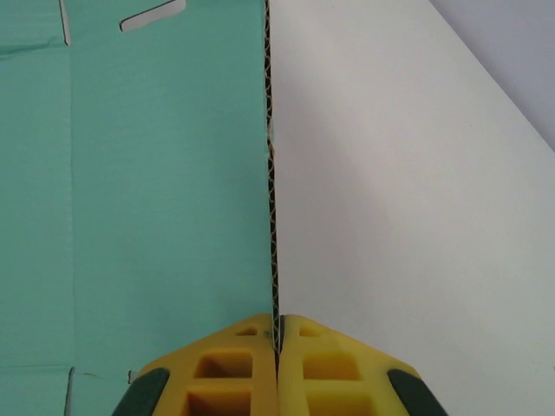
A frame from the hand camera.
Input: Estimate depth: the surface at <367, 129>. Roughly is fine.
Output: The camera is 30 cm from the surface at <367, 129>.
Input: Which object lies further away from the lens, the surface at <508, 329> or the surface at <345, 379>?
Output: The surface at <508, 329> is more distant.
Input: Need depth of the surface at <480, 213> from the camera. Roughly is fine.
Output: Maybe 31 cm.
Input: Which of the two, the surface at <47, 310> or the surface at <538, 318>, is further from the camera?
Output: The surface at <538, 318> is the farther one.
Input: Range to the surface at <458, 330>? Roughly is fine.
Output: Roughly 25 cm from the viewpoint.
